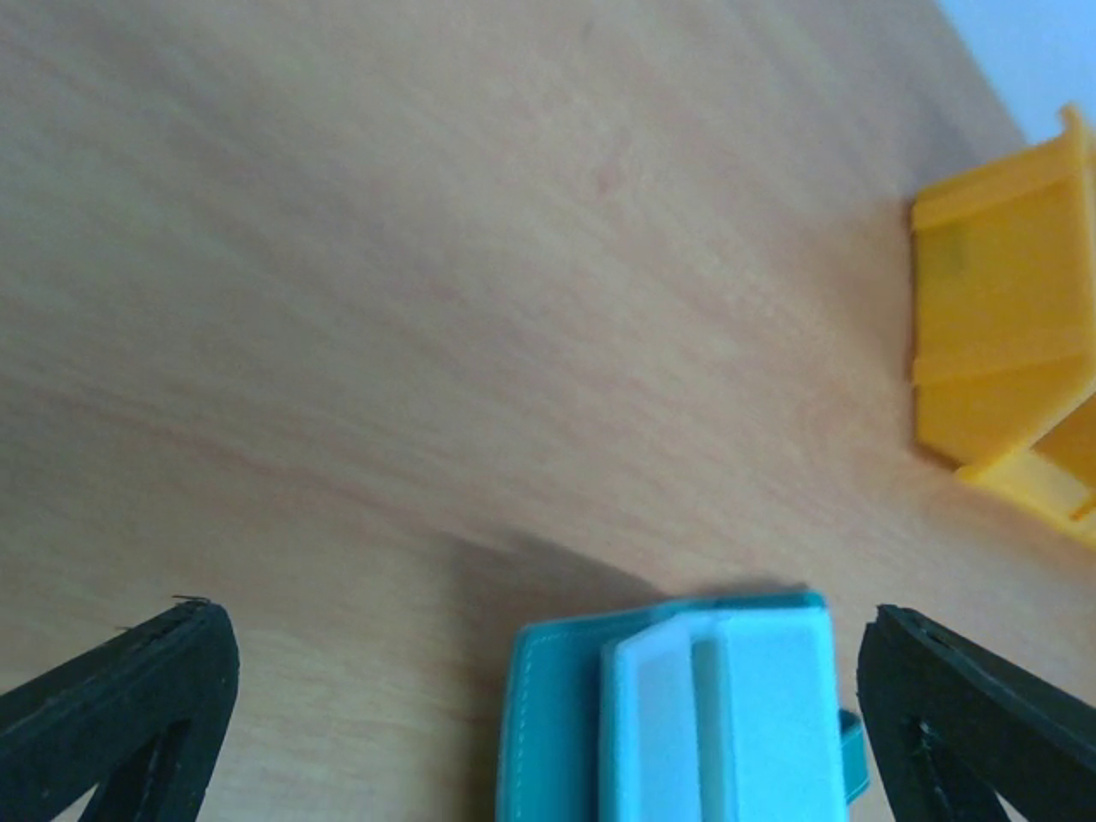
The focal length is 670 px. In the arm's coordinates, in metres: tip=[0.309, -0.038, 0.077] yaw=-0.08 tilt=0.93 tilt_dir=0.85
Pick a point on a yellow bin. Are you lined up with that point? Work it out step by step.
Yellow bin: at (1006, 230)
Going straight down, the gripper lands at: (353, 616)
Offset right in the image ≈ 0.287 m
Offset up in the image ≈ 0.171 m
Image right, in the arm's axes = (cos(yaw), sin(yaw)) = (cos(-0.08), sin(-0.08)) = (0.997, -0.080)
Image up, in the arm's axes = (-sin(yaw), cos(yaw)) = (0.080, 0.997)
Move = offset right * image right + offset up * image up = 0.287 * (0.997, -0.080) + 0.171 * (0.080, 0.997) = (0.300, 0.148) m
Target = tip + move = (0.309, -0.038) + (0.300, 0.148) = (0.609, 0.110) m
Length of the move = sqrt(0.300^2 + 0.148^2) = 0.335 m
Lined up (within 0.02 m)? 0.335 >= 0.02, so no
